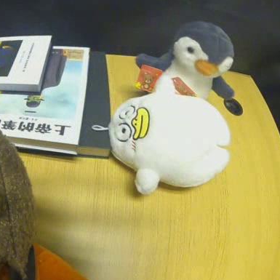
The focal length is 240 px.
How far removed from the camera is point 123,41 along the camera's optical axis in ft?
1.95

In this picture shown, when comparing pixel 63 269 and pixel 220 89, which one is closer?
pixel 63 269

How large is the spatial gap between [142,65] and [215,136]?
7.32 inches

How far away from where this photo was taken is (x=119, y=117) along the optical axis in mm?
378

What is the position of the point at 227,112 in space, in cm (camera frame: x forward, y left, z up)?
(56.9, -22.9, 7.6)

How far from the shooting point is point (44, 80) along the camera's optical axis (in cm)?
39.5

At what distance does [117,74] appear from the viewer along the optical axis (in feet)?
1.80

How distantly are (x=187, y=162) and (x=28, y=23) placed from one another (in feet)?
1.72

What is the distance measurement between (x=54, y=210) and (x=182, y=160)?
21.5 centimetres

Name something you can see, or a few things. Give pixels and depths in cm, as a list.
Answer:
- round-fronted wooden table (191, 246): 37.2 cm
- plush penguin (198, 56): 34.1 cm
- white plush (169, 140): 33.9 cm

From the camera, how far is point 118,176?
406mm

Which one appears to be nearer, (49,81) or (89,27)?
(49,81)

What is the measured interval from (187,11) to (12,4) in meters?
0.44

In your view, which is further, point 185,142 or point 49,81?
point 49,81

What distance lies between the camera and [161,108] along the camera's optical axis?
1.172 feet

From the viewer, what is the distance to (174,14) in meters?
0.53

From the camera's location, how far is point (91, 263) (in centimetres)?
31.7

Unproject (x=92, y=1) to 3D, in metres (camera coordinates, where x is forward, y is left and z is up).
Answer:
(0.484, 0.069, 0.378)
